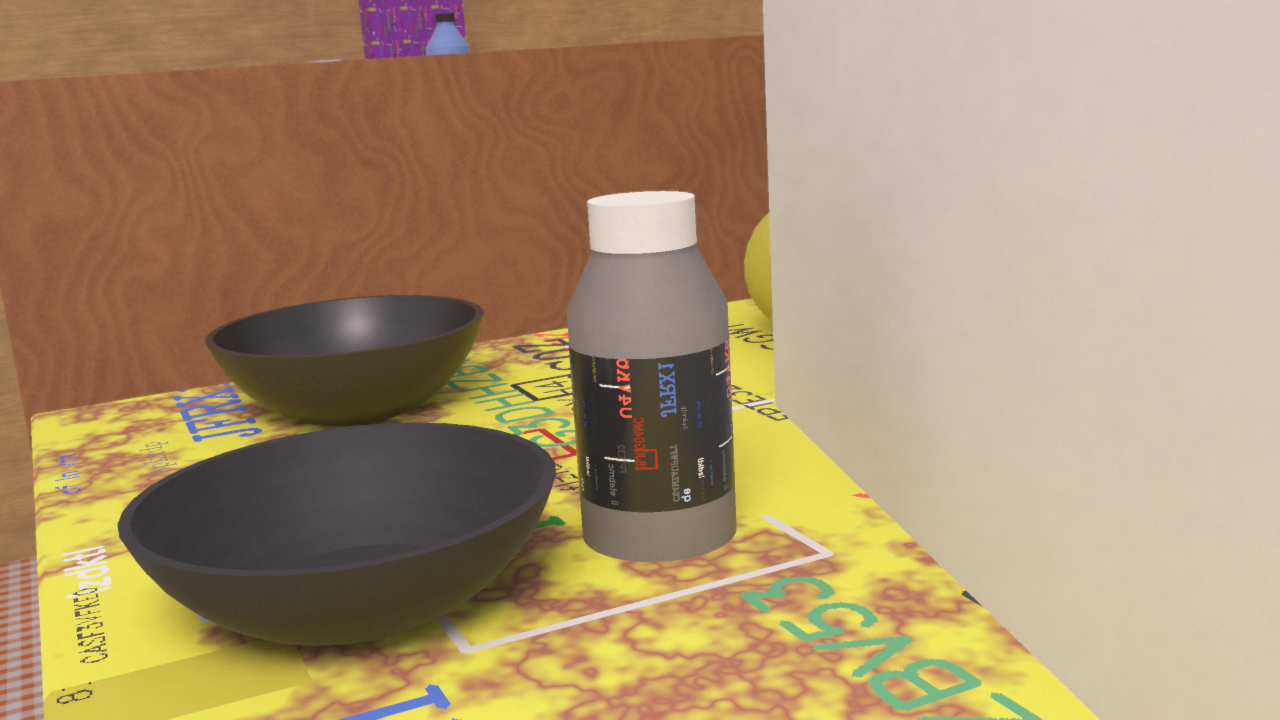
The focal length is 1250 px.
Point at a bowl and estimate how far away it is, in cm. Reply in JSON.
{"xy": [340, 523], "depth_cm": 37.1}
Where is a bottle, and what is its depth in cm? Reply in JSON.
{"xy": [651, 384], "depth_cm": 34.0}
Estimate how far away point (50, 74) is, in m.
2.367
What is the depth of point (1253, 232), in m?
0.198
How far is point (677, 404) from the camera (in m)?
0.342
